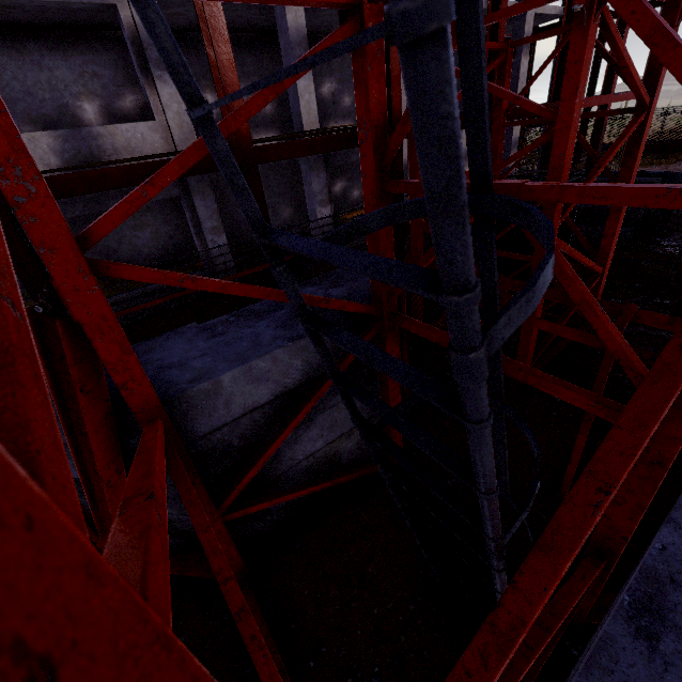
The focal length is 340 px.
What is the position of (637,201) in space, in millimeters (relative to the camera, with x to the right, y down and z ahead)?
(1393, -656, 1606)

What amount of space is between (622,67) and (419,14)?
6.10m

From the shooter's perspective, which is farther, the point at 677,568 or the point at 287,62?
the point at 287,62

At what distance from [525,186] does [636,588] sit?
197cm

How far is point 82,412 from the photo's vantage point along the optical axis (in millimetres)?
2449

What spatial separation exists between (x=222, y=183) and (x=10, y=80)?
628 cm

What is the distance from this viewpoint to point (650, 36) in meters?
1.38

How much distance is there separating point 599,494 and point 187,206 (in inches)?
439

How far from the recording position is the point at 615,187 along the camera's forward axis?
5.42 ft

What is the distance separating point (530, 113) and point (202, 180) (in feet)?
35.0

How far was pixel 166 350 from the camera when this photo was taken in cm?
347

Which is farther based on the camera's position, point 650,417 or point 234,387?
point 234,387

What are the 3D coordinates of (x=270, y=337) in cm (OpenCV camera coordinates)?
(-70, -4, 343)

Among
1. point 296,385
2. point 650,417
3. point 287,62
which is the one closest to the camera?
point 650,417

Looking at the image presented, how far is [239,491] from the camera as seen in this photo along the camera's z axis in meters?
3.26

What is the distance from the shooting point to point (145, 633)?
0.88ft

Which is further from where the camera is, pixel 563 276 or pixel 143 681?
pixel 563 276

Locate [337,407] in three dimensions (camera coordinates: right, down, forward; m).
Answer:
(-0.04, 0.78, 3.99)

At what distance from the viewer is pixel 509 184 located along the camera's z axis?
2033 mm

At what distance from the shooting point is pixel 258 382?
3207 millimetres

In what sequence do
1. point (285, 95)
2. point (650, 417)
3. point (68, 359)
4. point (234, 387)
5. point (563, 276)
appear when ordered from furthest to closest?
1. point (285, 95)
2. point (234, 387)
3. point (68, 359)
4. point (563, 276)
5. point (650, 417)

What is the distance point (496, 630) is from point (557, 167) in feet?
15.7

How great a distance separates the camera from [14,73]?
968 cm
